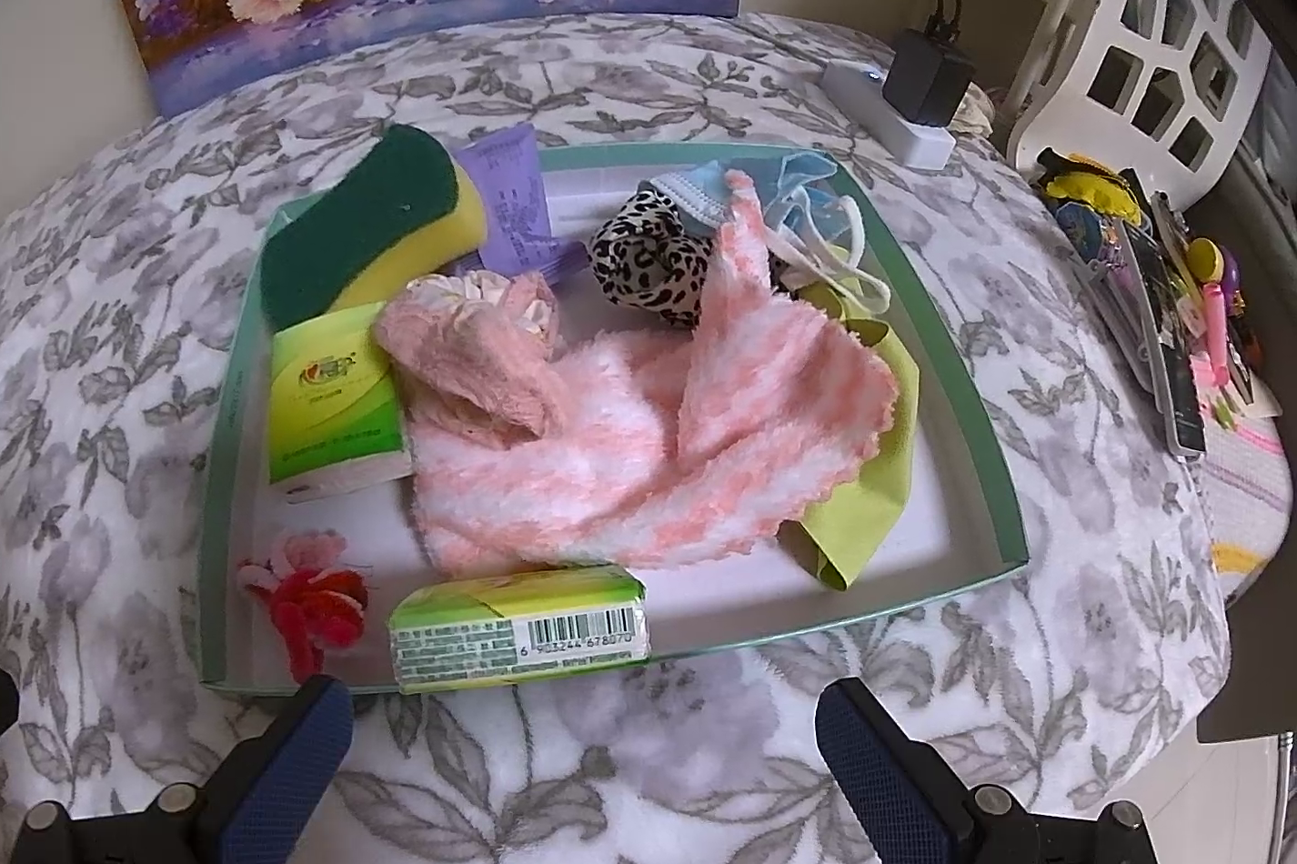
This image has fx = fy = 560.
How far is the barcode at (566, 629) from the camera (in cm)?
13.5
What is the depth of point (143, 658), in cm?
17.6
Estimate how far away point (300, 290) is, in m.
0.194
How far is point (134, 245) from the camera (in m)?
0.271
